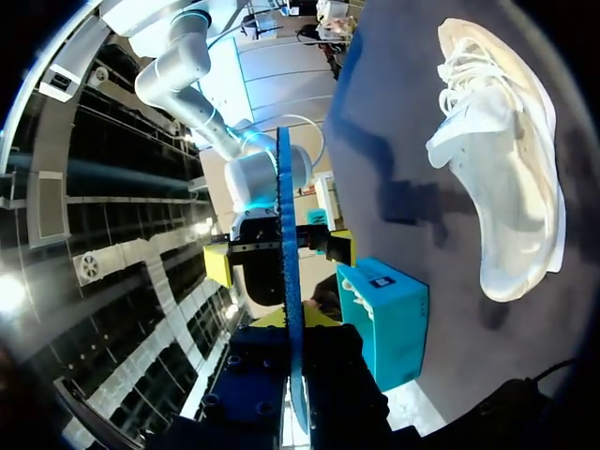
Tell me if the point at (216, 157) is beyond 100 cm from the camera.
Yes.

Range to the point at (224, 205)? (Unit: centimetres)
218.9 cm.

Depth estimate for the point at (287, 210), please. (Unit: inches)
3.5 in.

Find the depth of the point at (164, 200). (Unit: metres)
4.536 m.

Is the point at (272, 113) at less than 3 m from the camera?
Yes.

